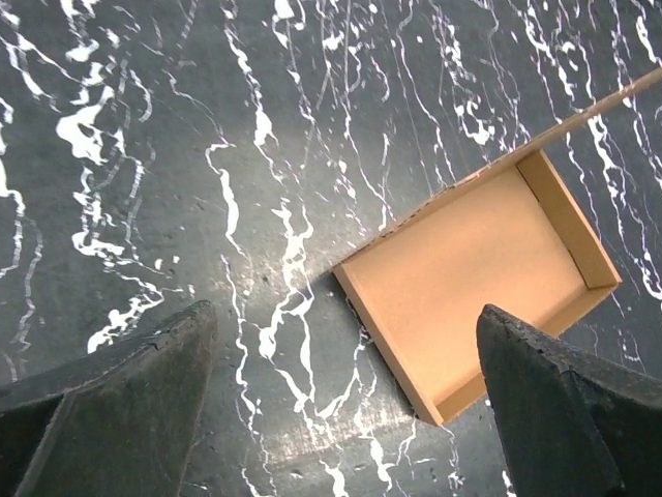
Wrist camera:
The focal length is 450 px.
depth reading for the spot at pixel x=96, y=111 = 12.7 inches
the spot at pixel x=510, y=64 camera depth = 16.4 inches
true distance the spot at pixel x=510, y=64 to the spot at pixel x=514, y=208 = 5.7 inches
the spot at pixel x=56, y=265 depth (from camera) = 11.8 inches
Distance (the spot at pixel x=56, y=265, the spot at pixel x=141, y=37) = 7.0 inches
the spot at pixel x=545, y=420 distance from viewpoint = 3.6 inches
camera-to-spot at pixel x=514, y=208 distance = 15.1 inches
